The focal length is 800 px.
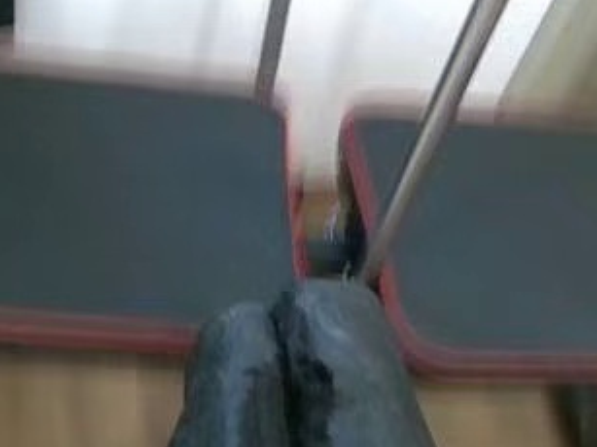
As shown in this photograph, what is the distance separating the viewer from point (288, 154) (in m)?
0.661

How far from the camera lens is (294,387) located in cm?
7.9

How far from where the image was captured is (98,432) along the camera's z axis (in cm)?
91.3

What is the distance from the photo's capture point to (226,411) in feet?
0.241

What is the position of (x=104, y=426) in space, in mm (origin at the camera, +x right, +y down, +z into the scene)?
(-230, 239, 920)

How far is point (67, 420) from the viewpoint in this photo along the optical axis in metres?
0.908

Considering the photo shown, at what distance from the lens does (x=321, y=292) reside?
90 mm

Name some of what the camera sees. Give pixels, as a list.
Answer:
- pole (454, 103)

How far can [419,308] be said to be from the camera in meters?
0.600

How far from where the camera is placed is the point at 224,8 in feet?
2.889

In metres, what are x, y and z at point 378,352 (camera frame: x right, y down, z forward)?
(0.008, 0.013, 0.081)
